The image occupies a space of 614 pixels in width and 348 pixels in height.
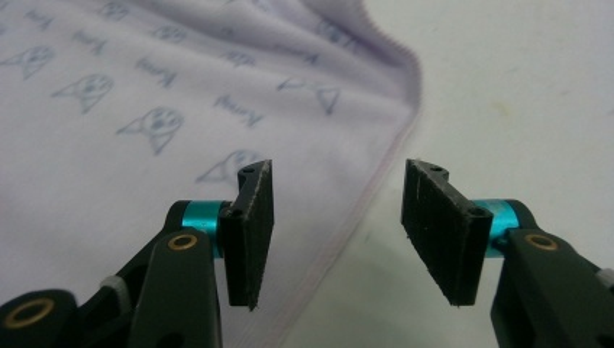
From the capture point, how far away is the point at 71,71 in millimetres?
185

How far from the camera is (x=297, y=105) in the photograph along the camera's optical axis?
0.162m

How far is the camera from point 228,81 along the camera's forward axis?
174 millimetres

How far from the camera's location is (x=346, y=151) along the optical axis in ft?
0.475

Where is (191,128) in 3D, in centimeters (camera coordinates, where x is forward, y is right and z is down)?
(15.9, -5.8, -2.4)

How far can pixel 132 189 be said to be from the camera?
0.142 metres

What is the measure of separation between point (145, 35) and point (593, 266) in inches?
9.32

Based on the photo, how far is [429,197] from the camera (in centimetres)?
8.3

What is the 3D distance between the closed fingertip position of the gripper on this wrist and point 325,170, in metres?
0.029

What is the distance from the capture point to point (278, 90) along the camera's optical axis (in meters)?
0.169

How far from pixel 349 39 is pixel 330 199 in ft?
0.361

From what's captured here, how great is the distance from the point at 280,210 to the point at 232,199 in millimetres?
20

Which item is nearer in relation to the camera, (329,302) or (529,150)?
(329,302)

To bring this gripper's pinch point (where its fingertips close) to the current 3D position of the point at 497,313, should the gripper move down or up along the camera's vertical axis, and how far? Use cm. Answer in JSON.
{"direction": "down", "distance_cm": 2.2}

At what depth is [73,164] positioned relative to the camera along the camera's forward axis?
0.150 m

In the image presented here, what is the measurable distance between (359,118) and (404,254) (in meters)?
0.070

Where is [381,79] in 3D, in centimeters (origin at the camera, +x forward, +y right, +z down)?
(17.1, 4.1, -5.2)

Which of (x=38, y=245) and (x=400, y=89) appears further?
(x=400, y=89)

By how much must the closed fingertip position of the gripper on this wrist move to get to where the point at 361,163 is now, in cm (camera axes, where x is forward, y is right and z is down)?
(2.9, 1.6, -1.3)

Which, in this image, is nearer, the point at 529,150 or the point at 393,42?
the point at 529,150

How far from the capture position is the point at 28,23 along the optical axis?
214mm

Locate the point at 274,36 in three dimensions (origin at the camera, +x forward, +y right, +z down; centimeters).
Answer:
(19.3, -1.9, -8.5)

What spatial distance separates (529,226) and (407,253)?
52 millimetres

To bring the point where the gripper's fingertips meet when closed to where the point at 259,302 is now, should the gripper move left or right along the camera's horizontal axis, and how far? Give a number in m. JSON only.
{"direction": "left", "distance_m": 0.026}

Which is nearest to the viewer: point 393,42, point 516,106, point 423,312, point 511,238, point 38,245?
point 511,238

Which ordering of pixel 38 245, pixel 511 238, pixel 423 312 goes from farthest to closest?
1. pixel 38 245
2. pixel 423 312
3. pixel 511 238

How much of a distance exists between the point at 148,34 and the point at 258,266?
0.189 m
